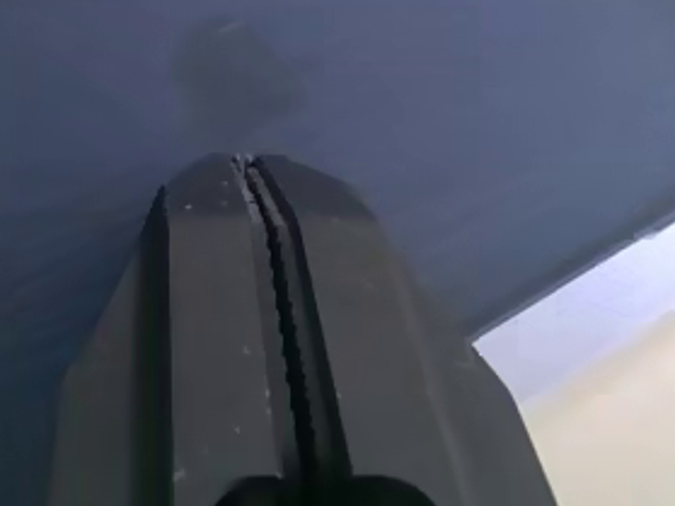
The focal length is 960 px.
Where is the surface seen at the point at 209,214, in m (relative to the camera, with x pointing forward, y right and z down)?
(0.079, -0.011, -0.003)

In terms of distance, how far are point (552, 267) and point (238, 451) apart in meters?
0.059

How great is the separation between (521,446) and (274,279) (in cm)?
2.0

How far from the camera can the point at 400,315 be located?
2.80 inches

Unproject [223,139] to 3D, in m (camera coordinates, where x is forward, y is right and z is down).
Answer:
(0.101, -0.012, -0.012)

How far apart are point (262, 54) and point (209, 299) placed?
0.042 metres

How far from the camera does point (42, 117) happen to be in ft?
0.305

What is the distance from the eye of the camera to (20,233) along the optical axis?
3.53 inches

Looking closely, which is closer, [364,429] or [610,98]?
[364,429]

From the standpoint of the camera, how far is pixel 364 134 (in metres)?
0.106

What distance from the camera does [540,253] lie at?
111 millimetres

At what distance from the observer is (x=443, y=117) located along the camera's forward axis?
110mm

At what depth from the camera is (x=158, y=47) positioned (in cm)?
9.9

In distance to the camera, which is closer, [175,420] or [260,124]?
[175,420]

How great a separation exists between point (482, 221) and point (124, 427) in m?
0.057

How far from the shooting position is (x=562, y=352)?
0.366ft

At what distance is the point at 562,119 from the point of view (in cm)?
11.5

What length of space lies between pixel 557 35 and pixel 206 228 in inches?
2.32

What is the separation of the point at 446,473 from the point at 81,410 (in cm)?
2.4

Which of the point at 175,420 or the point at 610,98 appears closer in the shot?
the point at 175,420

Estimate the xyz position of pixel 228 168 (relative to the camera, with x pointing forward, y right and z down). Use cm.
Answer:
(8.9, -1.0, -0.8)
